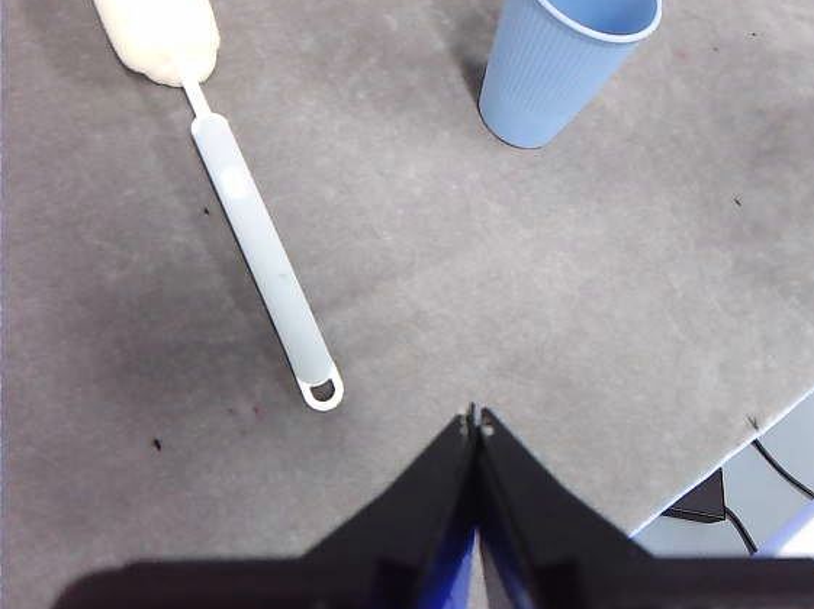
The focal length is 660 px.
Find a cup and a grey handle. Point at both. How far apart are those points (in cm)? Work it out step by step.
Cup: at (582, 6), depth ~ 38.4 cm
Grey handle: at (279, 286), depth ~ 32.5 cm
Difference in the image plane ~ 22.8 cm
Depth difference = 38.4 - 32.5 = 5.9 cm
Distance = sqrt(difference in the image plane**2 + depth difference**2) = sqrt(22.8**2 + 5.9**2) = 23.6 cm
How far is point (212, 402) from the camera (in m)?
0.306
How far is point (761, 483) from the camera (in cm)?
128.9
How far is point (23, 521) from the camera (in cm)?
26.5
